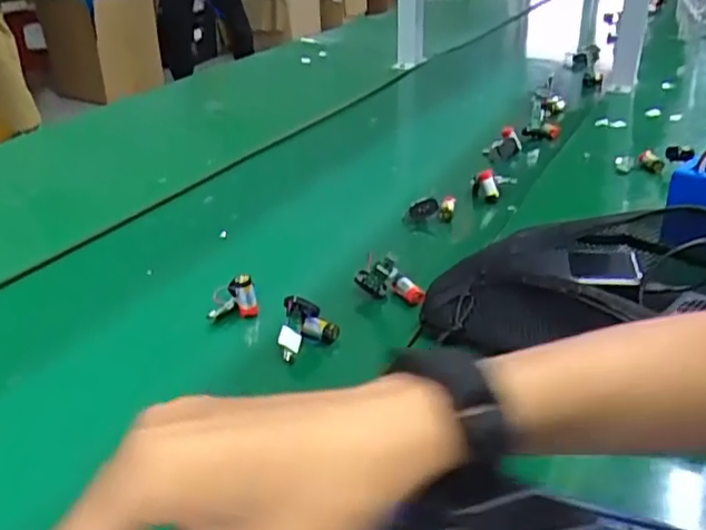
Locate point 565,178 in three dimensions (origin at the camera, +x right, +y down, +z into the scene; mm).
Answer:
(275, -112, 872)

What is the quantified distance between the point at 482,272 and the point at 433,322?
0.06 metres

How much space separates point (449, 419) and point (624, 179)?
2.399 ft

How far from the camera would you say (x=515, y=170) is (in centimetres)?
96.5

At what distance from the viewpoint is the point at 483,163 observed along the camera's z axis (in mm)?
984

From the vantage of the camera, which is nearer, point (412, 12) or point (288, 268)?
point (288, 268)

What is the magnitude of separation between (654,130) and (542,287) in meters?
0.77

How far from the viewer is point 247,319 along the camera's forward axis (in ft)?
1.99

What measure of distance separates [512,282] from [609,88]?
2.633 ft

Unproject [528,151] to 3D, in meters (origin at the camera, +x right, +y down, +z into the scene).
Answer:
(0.262, -0.169, 1.004)

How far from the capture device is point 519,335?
51.7cm

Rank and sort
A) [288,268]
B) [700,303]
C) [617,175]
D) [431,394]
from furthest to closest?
[288,268], [617,175], [700,303], [431,394]

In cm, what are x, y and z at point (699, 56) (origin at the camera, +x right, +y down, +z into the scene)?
(81.7, -49.2, 158.4)

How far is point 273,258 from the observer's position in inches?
40.47

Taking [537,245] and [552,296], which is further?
[537,245]

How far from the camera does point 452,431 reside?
0.736 feet

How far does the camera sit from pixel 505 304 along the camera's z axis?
522mm

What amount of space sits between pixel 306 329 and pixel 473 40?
4.612 ft

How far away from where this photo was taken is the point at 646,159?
0.86 meters

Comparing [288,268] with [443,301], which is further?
[288,268]

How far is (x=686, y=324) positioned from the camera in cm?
30.6

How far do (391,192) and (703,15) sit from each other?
136.0 cm

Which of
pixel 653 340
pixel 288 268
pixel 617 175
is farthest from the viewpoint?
pixel 288 268
